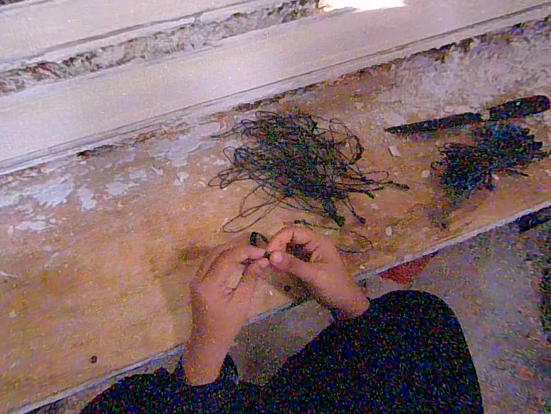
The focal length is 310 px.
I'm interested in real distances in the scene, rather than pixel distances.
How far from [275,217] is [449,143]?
291mm

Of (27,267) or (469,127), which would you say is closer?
(27,267)

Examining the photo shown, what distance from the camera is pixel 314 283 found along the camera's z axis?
0.395 m

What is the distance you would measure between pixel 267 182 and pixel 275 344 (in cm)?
21.2

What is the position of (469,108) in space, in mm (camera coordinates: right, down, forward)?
(314, -160, 510)

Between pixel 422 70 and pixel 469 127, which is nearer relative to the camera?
pixel 469 127

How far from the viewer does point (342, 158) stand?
1.510 ft

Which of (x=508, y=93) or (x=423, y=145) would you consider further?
(x=508, y=93)

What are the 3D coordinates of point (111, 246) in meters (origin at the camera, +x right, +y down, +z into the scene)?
(-0.213, 0.051, 0.410)

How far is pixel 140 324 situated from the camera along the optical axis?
371 mm

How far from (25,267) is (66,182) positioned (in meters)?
0.123

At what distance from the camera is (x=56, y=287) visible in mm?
389

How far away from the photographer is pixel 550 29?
592 millimetres

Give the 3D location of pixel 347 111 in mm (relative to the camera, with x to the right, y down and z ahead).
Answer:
(115, -153, 507)

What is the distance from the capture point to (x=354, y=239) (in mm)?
420

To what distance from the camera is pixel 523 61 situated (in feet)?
1.855

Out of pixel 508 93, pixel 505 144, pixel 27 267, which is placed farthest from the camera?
pixel 508 93

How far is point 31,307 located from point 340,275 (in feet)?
1.244

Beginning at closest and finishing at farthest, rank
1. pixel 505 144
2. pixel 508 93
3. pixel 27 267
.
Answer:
pixel 27 267 → pixel 505 144 → pixel 508 93

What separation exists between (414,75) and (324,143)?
0.743 feet

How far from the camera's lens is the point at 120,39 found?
20.22 inches

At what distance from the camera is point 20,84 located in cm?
51.3

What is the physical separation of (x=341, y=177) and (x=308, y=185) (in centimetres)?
5.0
